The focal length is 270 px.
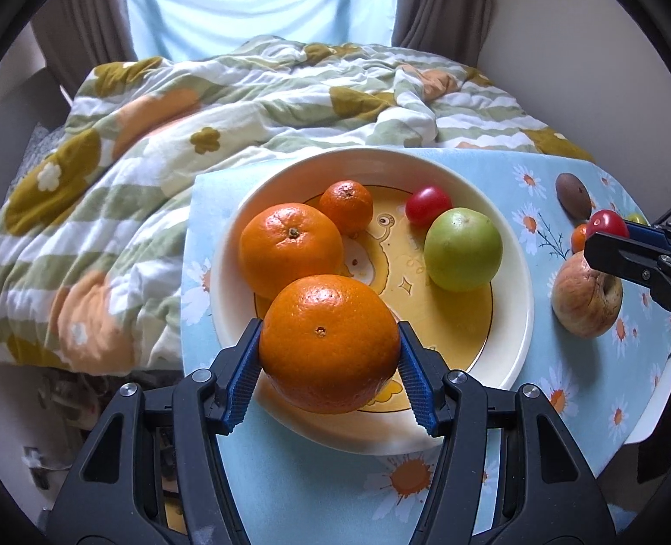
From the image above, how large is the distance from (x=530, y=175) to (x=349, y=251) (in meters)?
0.261

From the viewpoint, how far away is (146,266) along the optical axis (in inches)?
13.32

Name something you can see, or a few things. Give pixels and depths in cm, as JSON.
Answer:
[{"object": "large orange", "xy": [329, 342], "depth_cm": 8.7}, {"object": "bowl", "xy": [516, 269], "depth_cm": 15.2}]

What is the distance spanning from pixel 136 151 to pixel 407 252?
0.587 m

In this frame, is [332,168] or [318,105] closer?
[332,168]

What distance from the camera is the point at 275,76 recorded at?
581mm

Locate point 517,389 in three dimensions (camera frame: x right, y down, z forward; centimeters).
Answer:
(13.1, 8.7, 14.6)

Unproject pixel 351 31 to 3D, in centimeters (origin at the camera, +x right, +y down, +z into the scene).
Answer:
(8.8, -122.6, 93.8)

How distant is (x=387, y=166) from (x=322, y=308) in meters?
0.145

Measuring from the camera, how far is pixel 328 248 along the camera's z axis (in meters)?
0.135

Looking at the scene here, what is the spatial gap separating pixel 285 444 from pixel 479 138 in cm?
72.2

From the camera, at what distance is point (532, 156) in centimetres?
26.9

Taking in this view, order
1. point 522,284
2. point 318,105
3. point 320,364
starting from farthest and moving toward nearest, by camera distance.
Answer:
point 318,105 > point 522,284 > point 320,364

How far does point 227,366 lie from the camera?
0.267ft

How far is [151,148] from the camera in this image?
0.418 m

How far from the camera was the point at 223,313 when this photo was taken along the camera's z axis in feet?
0.419

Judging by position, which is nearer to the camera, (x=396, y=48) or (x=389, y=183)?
(x=389, y=183)

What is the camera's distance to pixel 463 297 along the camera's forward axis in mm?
167
